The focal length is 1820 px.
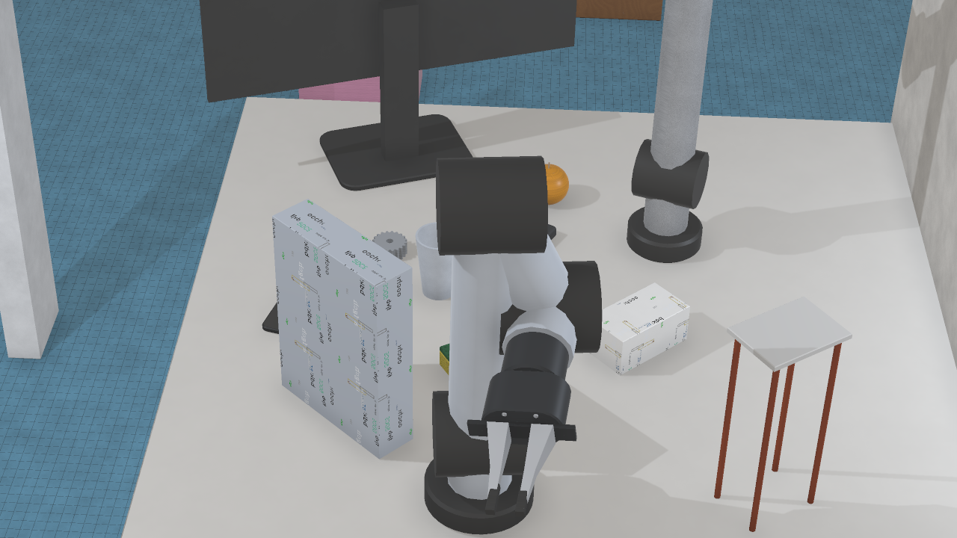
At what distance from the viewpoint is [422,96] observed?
4.697m

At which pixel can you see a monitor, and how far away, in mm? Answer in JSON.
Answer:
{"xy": [371, 48], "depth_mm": 2769}

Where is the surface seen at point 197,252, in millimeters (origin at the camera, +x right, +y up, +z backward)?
(-638, 38, -4126)

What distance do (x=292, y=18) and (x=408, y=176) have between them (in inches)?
12.39

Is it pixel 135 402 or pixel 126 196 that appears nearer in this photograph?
pixel 135 402

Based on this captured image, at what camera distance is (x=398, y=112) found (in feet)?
9.256

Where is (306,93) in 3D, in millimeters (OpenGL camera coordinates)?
(-440, 449, -4632)

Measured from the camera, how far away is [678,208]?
2649mm

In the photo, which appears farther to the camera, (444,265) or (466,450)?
(444,265)

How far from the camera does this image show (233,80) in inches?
107.18

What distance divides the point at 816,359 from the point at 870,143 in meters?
0.587

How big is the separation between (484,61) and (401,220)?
2150 millimetres

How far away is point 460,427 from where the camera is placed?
2.153m

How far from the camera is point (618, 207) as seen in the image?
2794 mm

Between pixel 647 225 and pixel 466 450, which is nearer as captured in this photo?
pixel 466 450

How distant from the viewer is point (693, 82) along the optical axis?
2.529 metres

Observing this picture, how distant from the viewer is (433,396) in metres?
2.202

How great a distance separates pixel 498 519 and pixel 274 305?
543 mm
